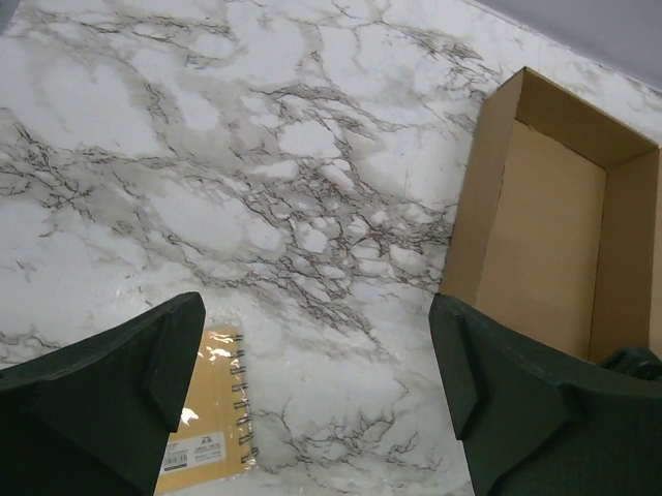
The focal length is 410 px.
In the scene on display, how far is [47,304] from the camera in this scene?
294 mm

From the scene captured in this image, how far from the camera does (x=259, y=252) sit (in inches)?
13.62

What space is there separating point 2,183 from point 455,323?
349 millimetres

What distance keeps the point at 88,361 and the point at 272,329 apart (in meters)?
0.254

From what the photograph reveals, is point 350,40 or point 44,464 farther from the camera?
point 350,40

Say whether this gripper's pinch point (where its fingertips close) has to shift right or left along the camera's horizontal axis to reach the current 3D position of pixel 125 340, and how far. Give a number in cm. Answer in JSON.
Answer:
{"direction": "left", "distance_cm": 4.3}

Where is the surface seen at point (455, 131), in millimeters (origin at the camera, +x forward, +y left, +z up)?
(434, -130, 130)

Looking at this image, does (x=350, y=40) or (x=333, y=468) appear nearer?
(x=333, y=468)

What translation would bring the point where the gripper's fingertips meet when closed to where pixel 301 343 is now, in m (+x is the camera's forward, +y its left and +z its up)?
(0.189, 0.021, -0.057)

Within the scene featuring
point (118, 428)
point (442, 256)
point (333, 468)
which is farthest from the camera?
point (442, 256)

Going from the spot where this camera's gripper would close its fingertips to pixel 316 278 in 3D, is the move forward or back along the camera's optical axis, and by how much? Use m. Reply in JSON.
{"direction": "forward", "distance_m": 0.205}

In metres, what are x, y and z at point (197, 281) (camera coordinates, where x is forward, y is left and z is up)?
(0.327, 0.111, -0.023)

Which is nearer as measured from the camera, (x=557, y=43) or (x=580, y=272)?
(x=580, y=272)

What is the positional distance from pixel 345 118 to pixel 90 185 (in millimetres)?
235

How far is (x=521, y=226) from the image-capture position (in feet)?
1.384

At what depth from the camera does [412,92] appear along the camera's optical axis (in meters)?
0.430

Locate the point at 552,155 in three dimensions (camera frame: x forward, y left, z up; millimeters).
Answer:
(457, -248, 111)

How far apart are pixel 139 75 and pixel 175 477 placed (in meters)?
0.327

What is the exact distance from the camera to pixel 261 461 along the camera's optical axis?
12.18 inches

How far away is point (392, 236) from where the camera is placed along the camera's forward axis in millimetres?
384

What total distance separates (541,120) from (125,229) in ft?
1.420

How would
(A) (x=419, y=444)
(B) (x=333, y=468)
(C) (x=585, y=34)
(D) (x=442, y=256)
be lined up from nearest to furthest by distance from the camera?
(B) (x=333, y=468), (A) (x=419, y=444), (D) (x=442, y=256), (C) (x=585, y=34)

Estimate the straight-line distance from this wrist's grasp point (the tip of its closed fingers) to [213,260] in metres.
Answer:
0.207

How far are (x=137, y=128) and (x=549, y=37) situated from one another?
1.657 feet

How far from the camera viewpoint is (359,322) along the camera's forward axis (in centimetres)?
35.6

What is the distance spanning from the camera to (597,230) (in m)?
0.453

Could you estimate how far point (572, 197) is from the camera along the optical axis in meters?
0.453
